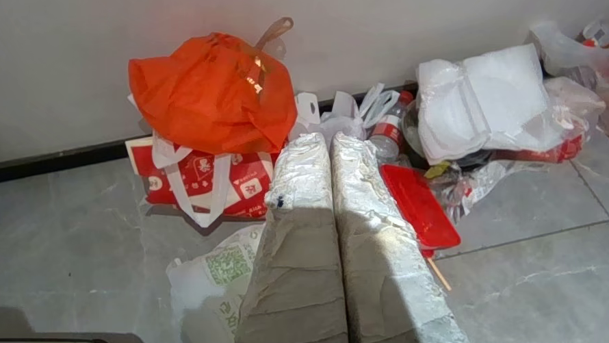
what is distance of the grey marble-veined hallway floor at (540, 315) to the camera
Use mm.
713 mm

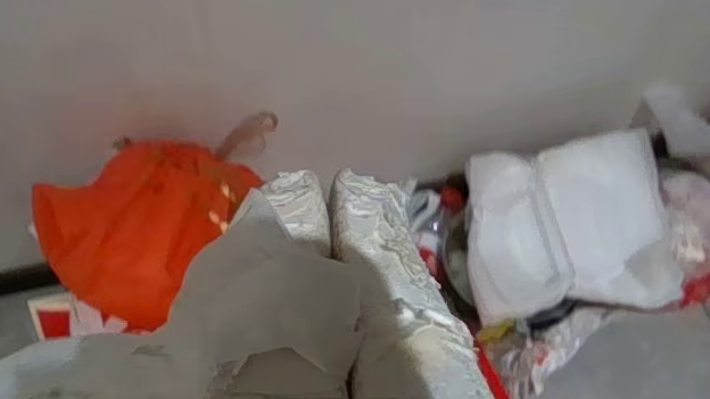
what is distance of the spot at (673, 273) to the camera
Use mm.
849 mm

